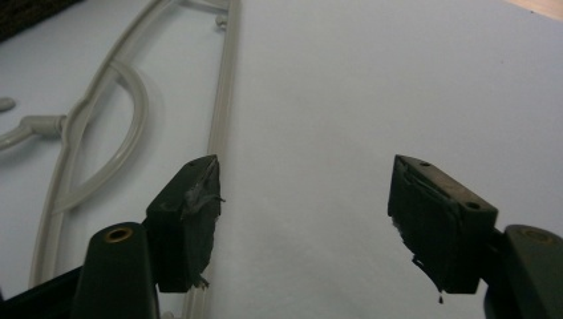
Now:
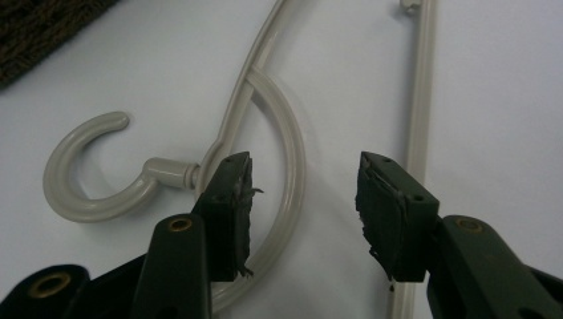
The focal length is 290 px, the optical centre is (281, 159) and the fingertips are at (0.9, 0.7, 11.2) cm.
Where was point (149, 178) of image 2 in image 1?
[25, 126]
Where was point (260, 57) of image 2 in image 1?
[122, 51]
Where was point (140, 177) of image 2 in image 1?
[17, 127]
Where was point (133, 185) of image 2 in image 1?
[10, 135]
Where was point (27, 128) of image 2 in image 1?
out of view
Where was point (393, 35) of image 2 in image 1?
[214, 41]
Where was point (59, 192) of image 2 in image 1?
out of view
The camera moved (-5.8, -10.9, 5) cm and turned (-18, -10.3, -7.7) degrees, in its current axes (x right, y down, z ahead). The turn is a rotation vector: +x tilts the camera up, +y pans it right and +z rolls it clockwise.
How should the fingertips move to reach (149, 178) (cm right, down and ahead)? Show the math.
In image 1: (25, 126)
Lens distortion: small
Without the rotation = (25, 126) rotated by (18, 10.3, 7.7) degrees = (98, 7)
Parallax in y = 7 − 178 = -171 px
Pixels from centre = 7 − 159 = -152 px
Depth = (focal length × move down − pixels from centre × move ahead) ÷ parallax = (290 × (-10.9) − (-152) × 5) ÷ (-171) = (-3161 − (-760)) ÷ (-171) = -2401 ÷ (-171) = 14.0 cm
Right of the camera = (x − centre x) × depth ÷ focal length = (149 − 281) × 14.0 ÷ 290 = -6.4 cm
Down from the camera = (y − centre y) × depth ÷ focal length = (178 − 159) × 14.0 ÷ 290 = 0.9 cm
From the fingertips = (right, down, depth) − fingertips = (-6.4, 0.9, 14.0) − (0.9, 0.7, 11.2) = (-7.3, 0.2, 2.8) cm
Between the fingers? no
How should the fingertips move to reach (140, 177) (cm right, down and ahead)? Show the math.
In image 1: (17, 127)
Lens distortion: small
Without the rotation = (17, 127) rotated by (18, 10.3, 7.7) degrees = (91, 8)
Parallax in y = 8 − 177 = -169 px
Pixels from centre = 8 − 159 = -151 px
Depth = (focal length × move down − pixels from centre × move ahead) ÷ parallax = (290 × (-10.9) − (-151) × 5) ÷ (-169) = (-3161 − (-755)) ÷ (-169) = -2406 ÷ (-169) = 14.2 cm
Right of the camera = (x − centre x) × depth ÷ focal length = (140 − 281) × 14.2 ÷ 290 = -6.9 cm
Down from the camera = (y − centre y) × depth ÷ focal length = (177 − 159) × 14.2 ÷ 290 = 0.9 cm
From the fingertips = (right, down, depth) − fingertips = (-6.9, 0.9, 14.2) − (0.9, 0.7, 11.2) = (-7.8, 0.2, 3.0) cm
Between the fingers? no
